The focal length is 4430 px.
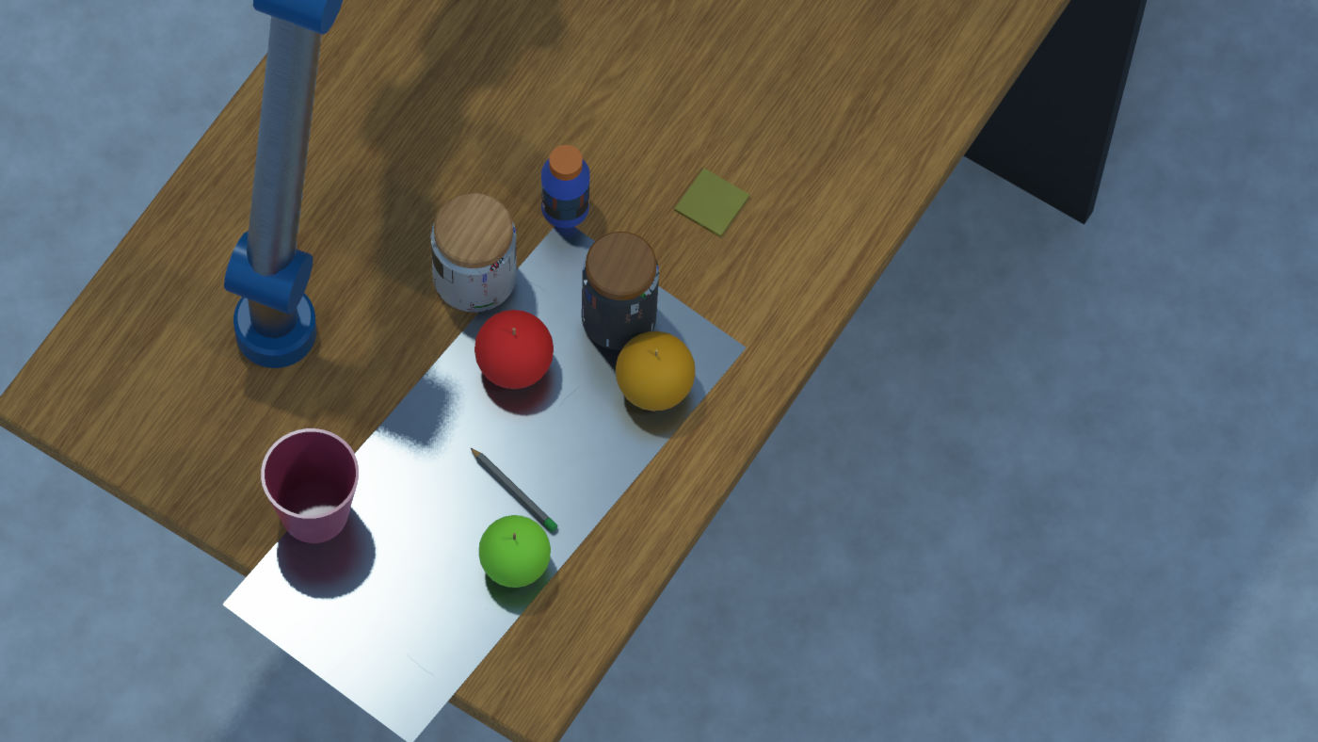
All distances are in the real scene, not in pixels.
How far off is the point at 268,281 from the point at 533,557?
0.337 meters

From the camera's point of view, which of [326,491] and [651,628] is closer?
[326,491]

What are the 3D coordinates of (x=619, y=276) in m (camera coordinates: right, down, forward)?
(-0.035, -0.084, 3.949)

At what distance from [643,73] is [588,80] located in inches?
2.04

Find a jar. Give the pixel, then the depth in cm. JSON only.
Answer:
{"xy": [474, 252], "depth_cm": 397.2}

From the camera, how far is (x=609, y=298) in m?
3.958

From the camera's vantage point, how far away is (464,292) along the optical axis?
401.9cm

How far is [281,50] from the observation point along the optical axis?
370.5 centimetres

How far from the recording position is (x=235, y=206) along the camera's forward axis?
13.456 feet

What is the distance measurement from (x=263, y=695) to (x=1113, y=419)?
0.987 meters

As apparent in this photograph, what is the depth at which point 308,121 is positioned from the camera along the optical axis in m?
3.779

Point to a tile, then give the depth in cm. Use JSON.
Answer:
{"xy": [712, 202], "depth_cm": 411.0}

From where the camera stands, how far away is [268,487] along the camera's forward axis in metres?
3.906

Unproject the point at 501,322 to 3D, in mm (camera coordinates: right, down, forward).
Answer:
(-142, -44, 3989)

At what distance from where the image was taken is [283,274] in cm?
390.4

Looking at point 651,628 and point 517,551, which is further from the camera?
point 651,628

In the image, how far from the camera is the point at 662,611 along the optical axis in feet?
15.771

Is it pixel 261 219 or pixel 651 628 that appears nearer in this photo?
pixel 261 219

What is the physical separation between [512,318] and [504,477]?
0.143 metres
